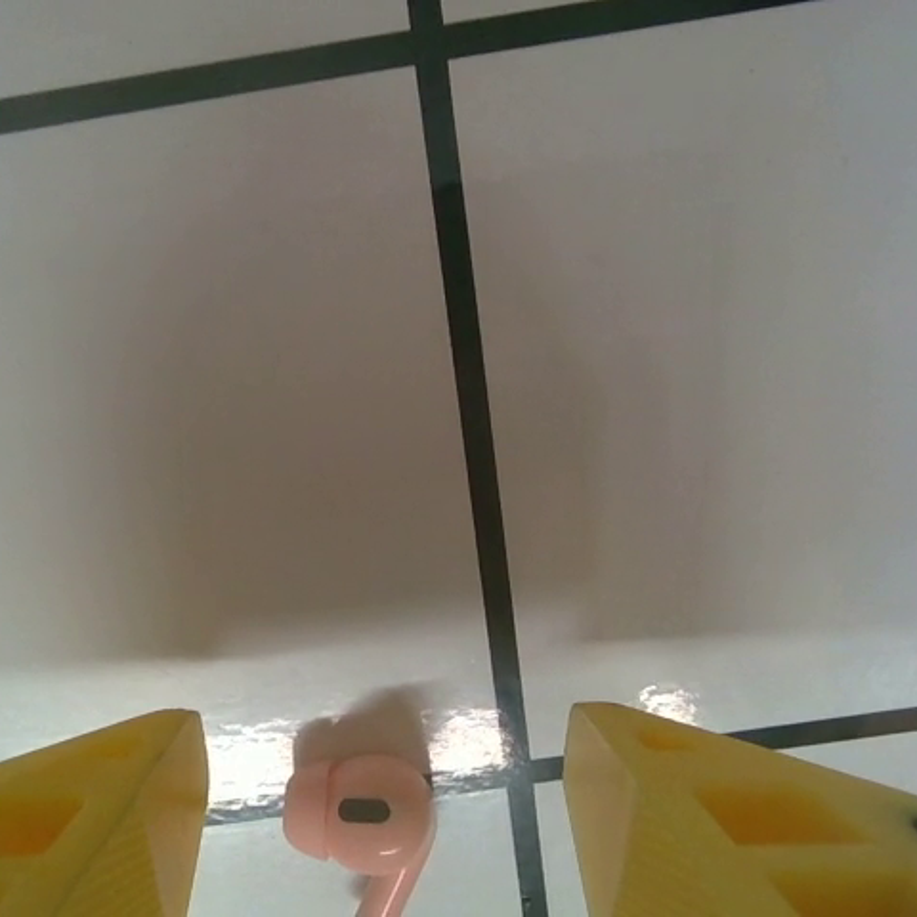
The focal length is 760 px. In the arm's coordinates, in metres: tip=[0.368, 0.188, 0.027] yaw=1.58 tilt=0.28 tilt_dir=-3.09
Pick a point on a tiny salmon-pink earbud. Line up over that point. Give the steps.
Tiny salmon-pink earbud: at (358, 812)
Where the gripper would land: (385, 685)
Gap right in the picture ≈ -0.004 m
Gap up in the picture ≈ -0.016 m
Picture right, in the arm's axes = (cos(yaw), sin(yaw)) = (cos(1.58), sin(1.58)) = (-0.009, 1.000)
Picture up, in the arm's axes = (-sin(yaw), cos(yaw)) = (-1.000, -0.009)
Move = gap right * picture right + gap up * picture up = -0.004 * (-0.009, 1.000) + (-0.016) * (-1.000, -0.009) = (0.016, -0.004) m
Target = tip + move = (0.368, 0.188) + (0.016, -0.004) = (0.384, 0.184) m
Distance to move = sqrt(0.016^2 + (-0.004)^2) = 0.016 m
Already lined up (within 0.02 m)? 0.016 < 0.02, so yes
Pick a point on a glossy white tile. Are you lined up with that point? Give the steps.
Glossy white tile: at (723, 214)
Where the gripper would land: (385, 685)
Gap right in the picture ≈ 0.045 m
Gap up in the picture ≈ 0.064 m
Picture right, in the arm's axes = (cos(yaw), sin(yaw)) = (cos(1.58), sin(1.58)) = (-0.009, 1.000)
Picture up, in the arm's axes = (-sin(yaw), cos(yaw)) = (-1.000, -0.009)
Move = gap right * picture right + gap up * picture up = 0.045 * (-0.009, 1.000) + 0.064 * (-1.000, -0.009) = (-0.064, 0.044) m
Target = tip + move = (0.368, 0.188) + (-0.064, 0.044) = (0.304, 0.232) m
Distance to move = sqrt((-0.064)^2 + 0.044^2) = 0.078 m
Lined up (within 0.02 m)? 0.078 >= 0.02, so no
